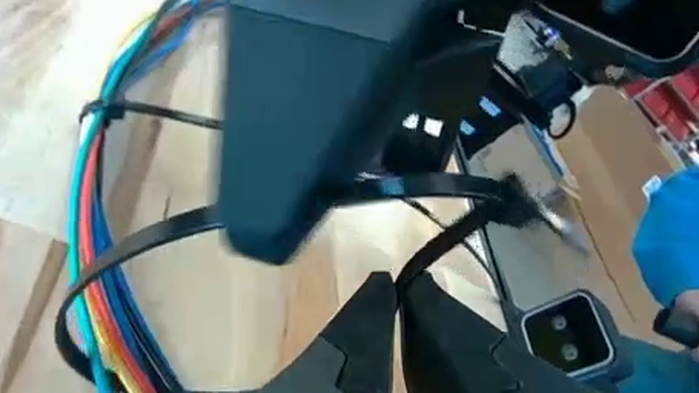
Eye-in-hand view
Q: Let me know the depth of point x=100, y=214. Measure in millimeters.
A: 155 millimeters
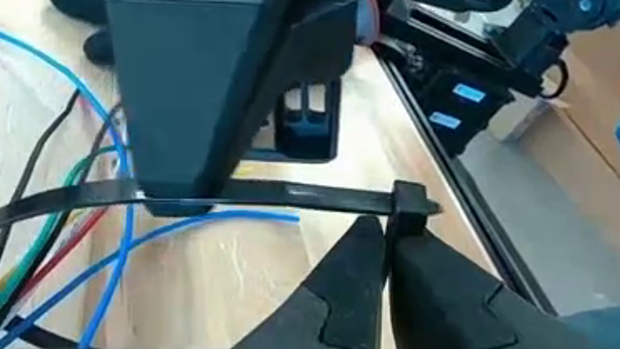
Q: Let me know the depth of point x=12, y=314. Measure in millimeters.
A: 171 millimeters
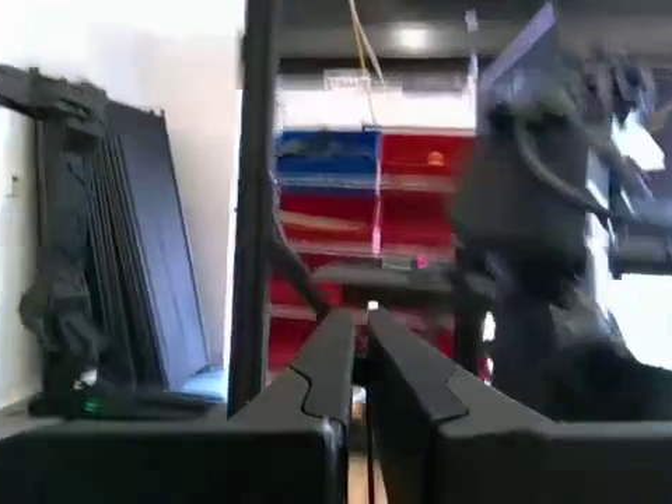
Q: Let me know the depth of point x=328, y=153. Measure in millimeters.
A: 2140 millimeters
